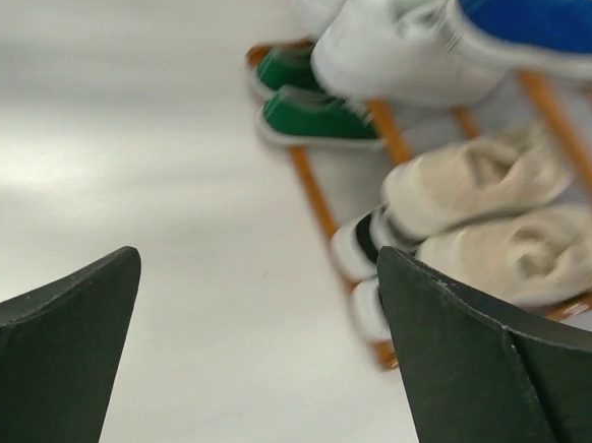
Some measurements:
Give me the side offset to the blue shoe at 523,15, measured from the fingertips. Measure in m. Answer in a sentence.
Relative to the jaws, the side-to-side position of the blue shoe at 523,15 is 0.195 meters right.
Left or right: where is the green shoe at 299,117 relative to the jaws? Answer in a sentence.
Relative to the end effector, the green shoe at 299,117 falls on the right.
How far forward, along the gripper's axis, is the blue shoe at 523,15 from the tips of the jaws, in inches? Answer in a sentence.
The gripper's remaining advance to be level with the blue shoe at 523,15 is 8.5 inches.
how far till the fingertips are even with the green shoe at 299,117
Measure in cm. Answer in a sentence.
To be level with the green shoe at 299,117, the gripper must still advance 34.5 centimeters.
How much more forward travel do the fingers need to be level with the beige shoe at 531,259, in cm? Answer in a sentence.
The fingertips would draw even with the beige shoe at 531,259 after a forward move of 10.1 centimeters.
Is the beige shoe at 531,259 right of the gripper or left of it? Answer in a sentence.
The lateral correction needed for the beige shoe at 531,259 is to the right.
